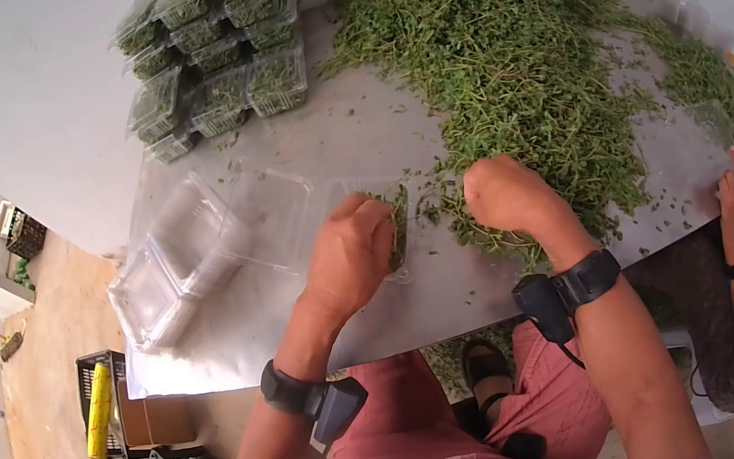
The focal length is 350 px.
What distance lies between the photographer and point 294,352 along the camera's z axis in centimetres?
29.6

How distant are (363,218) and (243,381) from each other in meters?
0.27

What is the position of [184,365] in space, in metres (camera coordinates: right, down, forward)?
(-0.258, 0.188, 0.412)

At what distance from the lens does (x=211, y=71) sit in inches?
23.44

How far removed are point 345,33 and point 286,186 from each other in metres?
0.36

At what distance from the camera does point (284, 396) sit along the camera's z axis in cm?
27.9

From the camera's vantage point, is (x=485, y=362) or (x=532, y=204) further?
(x=485, y=362)

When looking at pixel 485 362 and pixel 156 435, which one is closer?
pixel 485 362

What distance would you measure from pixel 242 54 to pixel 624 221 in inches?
28.11

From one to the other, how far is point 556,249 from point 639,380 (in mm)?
149

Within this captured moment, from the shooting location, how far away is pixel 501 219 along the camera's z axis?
30.2cm

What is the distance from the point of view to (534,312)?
10.81 inches

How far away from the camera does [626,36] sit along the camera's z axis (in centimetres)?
54.5

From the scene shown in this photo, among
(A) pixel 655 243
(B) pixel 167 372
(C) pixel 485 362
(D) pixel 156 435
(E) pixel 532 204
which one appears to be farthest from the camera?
(D) pixel 156 435

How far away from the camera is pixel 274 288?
443mm

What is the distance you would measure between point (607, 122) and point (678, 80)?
31.6 cm

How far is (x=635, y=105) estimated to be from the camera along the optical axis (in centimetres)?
46.3

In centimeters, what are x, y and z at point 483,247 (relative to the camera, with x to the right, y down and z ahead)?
(13.9, 2.2, 40.0)

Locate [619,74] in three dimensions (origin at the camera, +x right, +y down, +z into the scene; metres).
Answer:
(0.488, -0.307, 0.496)

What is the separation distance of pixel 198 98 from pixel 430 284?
53.4cm

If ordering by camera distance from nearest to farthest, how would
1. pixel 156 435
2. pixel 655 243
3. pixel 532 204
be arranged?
pixel 532 204
pixel 655 243
pixel 156 435

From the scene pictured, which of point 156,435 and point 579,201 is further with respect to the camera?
point 156,435

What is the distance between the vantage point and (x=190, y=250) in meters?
0.44
